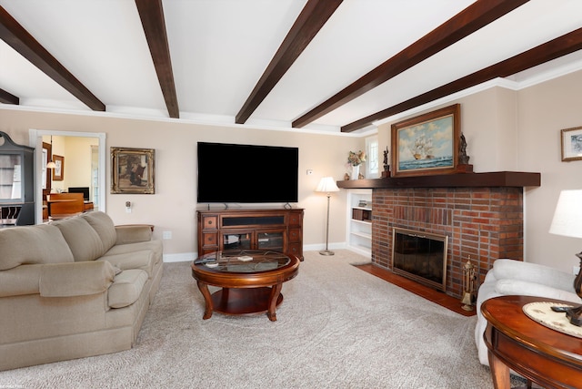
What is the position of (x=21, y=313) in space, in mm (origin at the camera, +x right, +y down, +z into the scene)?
(-1701, 751, 1758)

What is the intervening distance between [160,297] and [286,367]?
176cm

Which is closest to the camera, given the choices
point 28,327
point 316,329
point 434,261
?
point 28,327

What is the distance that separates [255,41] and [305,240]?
3.63 meters

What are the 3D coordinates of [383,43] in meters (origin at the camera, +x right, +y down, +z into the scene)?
(0.75, -1.23, 2.27)

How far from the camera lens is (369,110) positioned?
4.21 m

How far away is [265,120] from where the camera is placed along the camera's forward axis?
4832 millimetres

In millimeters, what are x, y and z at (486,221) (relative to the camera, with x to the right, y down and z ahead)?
(1997, 278, 2840)

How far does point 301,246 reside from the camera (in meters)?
4.61

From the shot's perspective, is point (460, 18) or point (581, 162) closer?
point (460, 18)

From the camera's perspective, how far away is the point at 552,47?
2.19 meters

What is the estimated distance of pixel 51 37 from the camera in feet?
7.41

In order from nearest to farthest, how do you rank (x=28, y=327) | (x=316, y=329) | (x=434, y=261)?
(x=28, y=327)
(x=316, y=329)
(x=434, y=261)

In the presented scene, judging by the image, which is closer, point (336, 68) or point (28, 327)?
point (28, 327)

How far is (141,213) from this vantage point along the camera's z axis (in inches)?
167

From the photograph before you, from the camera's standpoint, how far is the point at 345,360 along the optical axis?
6.23ft

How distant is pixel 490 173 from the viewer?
8.82ft

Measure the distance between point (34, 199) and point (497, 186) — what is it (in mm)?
5561

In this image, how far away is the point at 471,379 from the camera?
1.71m

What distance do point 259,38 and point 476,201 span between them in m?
2.68

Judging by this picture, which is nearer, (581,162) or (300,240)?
(581,162)

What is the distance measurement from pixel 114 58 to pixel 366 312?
3.35m

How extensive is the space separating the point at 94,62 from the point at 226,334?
2791mm
